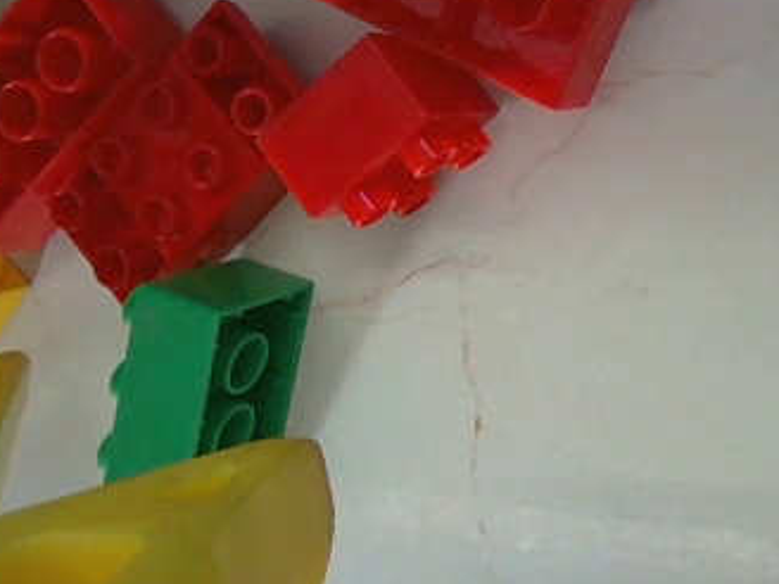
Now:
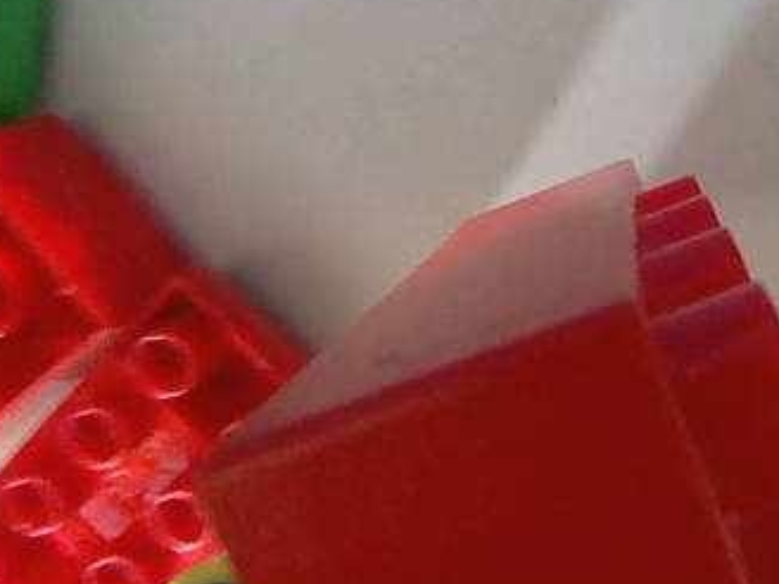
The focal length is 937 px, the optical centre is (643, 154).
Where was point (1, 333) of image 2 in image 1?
[75, 85]
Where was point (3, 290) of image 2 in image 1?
[79, 54]
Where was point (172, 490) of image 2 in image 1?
[169, 185]
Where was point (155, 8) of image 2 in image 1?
out of view
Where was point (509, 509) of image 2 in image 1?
on the gripper
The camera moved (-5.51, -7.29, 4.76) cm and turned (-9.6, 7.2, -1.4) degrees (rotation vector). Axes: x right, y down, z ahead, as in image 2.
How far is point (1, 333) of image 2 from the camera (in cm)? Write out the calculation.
Same point in image 1: (75, 85)
Lens distortion: too large to triangulate
Estimated depth ≈ 12.4 cm
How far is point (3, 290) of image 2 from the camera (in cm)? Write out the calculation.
Same point in image 1: (79, 54)
Lens distortion: too large to triangulate
Estimated depth ≈ 12.4 cm
